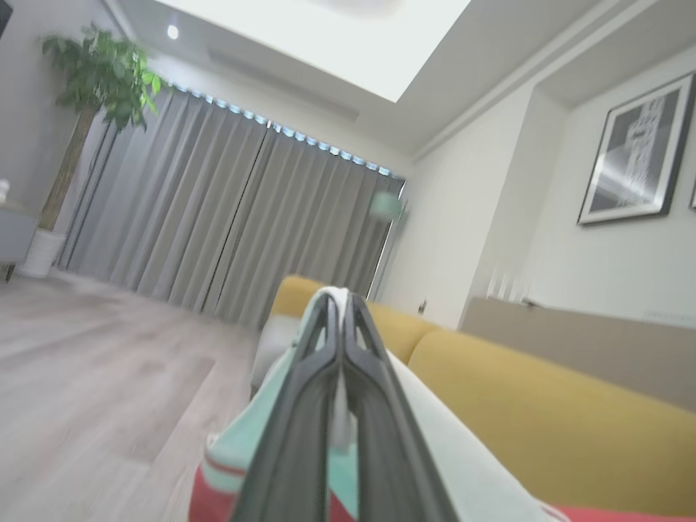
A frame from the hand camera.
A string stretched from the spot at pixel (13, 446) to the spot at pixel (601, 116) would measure 2.74 m.
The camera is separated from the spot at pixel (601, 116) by 1.88 m.
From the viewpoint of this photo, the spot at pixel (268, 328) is 2.23 m away.
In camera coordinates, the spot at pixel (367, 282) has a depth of 3.81 m.
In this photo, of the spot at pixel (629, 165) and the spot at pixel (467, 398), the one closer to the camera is the spot at pixel (467, 398).
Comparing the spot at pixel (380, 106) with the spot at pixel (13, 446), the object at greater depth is the spot at pixel (380, 106).
